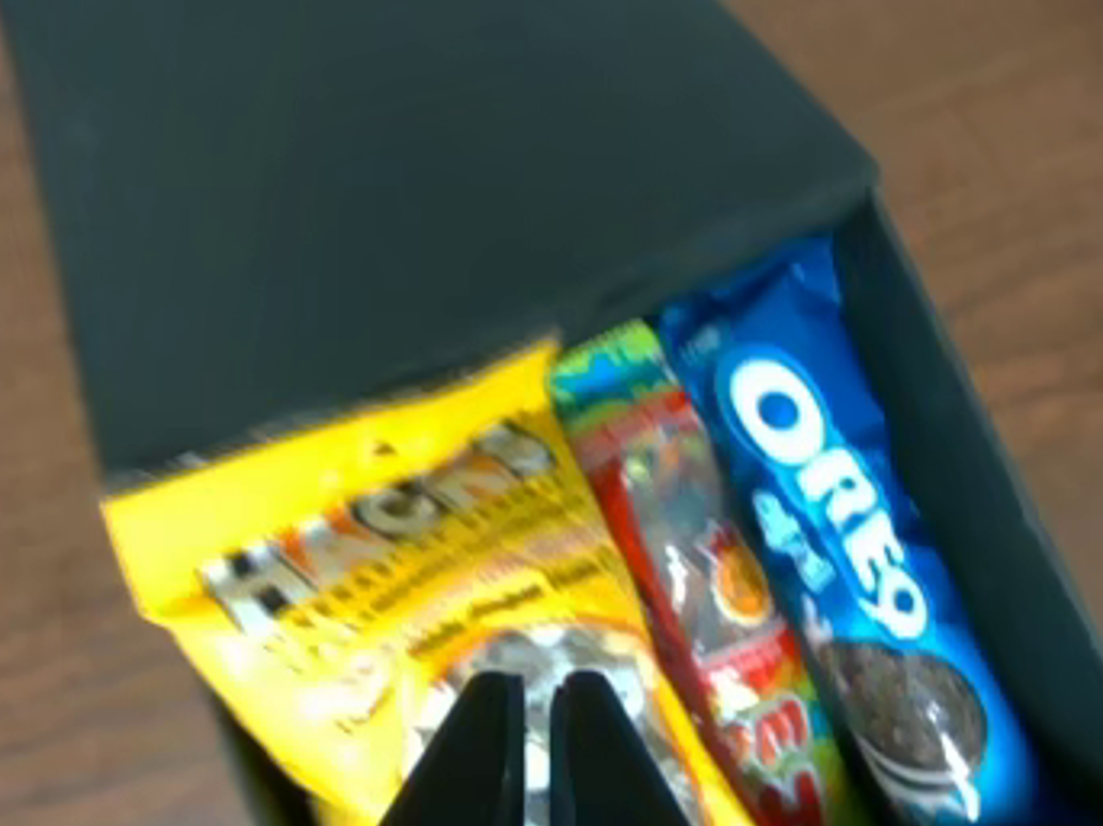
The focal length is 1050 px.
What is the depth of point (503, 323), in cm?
25.0
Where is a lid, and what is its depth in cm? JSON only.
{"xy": [419, 126], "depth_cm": 28.8}
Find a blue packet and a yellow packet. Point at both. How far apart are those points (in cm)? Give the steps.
Blue packet: at (757, 339), depth ≈ 28.5 cm
Yellow packet: at (377, 560), depth ≈ 23.2 cm
Gap in the image plane ≈ 10.8 cm
Depth gap = 28.5 - 23.2 = 5.3 cm
Straight-line distance = sqrt(gap in the image plane^2 + depth gap^2) = sqrt(10.8^2 + 5.3^2) = 12.0 cm
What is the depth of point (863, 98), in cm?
35.8
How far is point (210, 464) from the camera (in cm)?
23.2
